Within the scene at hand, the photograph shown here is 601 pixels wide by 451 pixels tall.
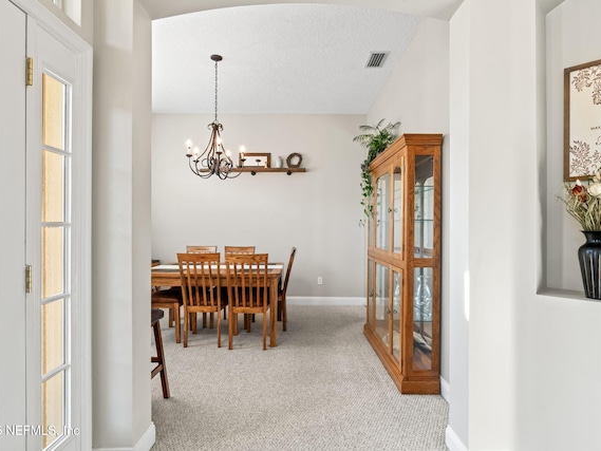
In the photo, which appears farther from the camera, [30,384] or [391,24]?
[391,24]

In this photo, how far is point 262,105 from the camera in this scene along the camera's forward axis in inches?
199

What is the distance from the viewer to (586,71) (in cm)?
160

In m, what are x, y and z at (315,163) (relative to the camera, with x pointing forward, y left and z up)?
(5.48, -0.24, 1.00)

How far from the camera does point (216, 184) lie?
18.0 feet

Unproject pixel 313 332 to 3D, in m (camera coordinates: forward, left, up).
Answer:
(4.06, -0.15, -1.26)

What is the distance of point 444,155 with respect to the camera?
8.43 feet

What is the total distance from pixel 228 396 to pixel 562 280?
2.22 metres

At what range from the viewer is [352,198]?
549 cm

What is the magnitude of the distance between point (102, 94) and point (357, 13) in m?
2.12

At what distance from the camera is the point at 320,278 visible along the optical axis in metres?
5.47

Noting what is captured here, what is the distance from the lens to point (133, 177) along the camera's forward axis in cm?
175

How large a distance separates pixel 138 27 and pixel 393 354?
2.86 m

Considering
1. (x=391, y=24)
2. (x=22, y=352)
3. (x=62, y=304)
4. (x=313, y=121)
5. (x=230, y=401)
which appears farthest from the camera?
(x=313, y=121)

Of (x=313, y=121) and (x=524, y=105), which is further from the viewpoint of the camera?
(x=313, y=121)

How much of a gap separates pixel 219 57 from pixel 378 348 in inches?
132

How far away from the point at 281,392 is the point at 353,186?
3608 millimetres

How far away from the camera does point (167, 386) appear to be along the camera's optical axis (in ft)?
8.08

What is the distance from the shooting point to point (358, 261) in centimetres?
547

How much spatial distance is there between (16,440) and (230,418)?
1.21 meters

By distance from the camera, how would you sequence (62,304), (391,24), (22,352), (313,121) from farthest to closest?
(313,121) → (391,24) → (62,304) → (22,352)

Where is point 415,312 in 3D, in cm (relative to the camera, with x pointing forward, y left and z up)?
(265, -89, -67)

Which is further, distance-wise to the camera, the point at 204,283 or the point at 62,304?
the point at 204,283
